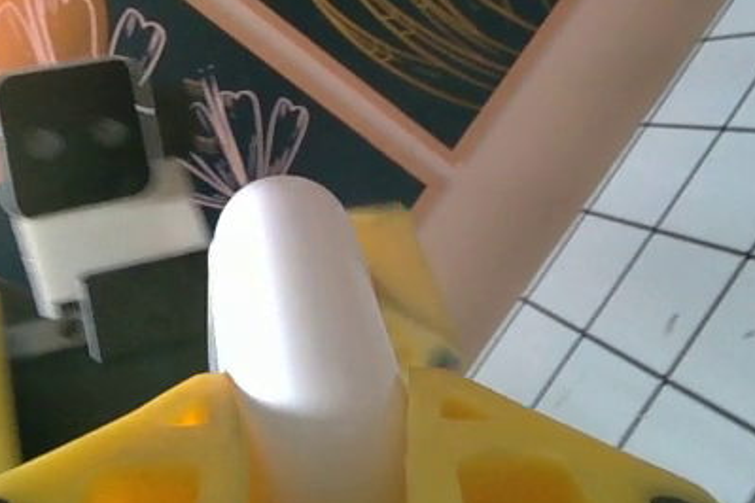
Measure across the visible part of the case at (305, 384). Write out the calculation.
True size ≈ 1.9 cm
Edge pixels: (241, 397), (401, 367)
Apparent size = sqrt((401 - 241)^2 + (397 - 367)^2) = 163 px
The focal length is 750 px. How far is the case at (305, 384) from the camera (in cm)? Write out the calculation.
Depth = focal length * true size / apparent size = 750 * 1.9 / 163 = 8.7 cm
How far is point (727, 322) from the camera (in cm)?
47.5
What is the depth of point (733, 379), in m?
0.445
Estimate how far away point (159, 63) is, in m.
0.697
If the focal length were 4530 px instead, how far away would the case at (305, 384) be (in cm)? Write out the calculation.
Depth = focal length * true size / apparent size = 4530 * 1.9 / 163 = 52.8 cm
